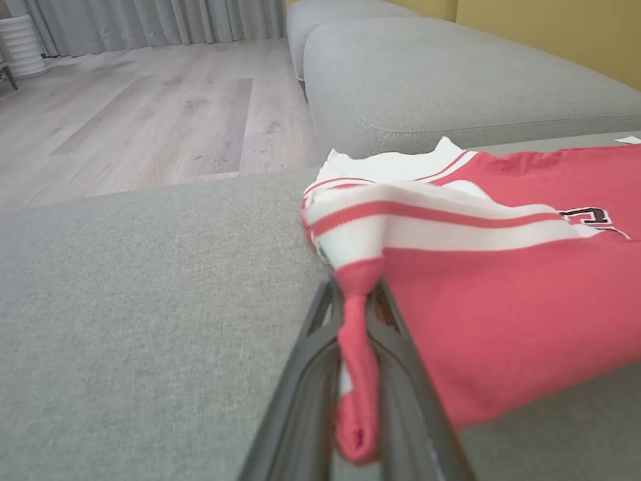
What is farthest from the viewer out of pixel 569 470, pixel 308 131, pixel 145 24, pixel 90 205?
pixel 145 24

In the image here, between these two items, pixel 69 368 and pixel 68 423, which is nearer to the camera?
pixel 68 423

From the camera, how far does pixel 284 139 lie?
53.93 inches

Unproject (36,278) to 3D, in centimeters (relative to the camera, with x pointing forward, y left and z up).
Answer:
(24.6, 18.8, -2.5)

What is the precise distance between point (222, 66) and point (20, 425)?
261.0 cm

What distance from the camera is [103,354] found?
0.184 metres

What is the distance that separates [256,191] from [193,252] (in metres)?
0.097

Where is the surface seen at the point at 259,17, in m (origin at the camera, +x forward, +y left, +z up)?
(3.126, 0.513, 1.904)

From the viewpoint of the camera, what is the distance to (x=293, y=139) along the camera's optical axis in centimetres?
136.5

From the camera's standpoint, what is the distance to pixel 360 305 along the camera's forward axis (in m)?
0.084

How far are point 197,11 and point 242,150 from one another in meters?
2.467

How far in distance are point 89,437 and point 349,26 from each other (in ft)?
4.175

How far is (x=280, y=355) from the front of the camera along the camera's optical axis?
17.0 centimetres

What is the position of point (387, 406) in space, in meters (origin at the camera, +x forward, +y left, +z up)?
(0.065, -0.013, -0.031)

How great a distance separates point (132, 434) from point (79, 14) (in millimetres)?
3892

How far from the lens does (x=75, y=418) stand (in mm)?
158

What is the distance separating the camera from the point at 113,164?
129.0cm

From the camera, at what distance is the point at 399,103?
0.556 metres

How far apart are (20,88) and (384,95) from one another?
8.830 feet

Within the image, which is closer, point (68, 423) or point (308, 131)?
point (68, 423)

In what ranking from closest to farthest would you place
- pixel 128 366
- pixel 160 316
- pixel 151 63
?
pixel 128 366 < pixel 160 316 < pixel 151 63

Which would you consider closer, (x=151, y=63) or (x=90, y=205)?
(x=90, y=205)

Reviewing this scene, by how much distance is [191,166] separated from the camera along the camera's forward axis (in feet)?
4.047
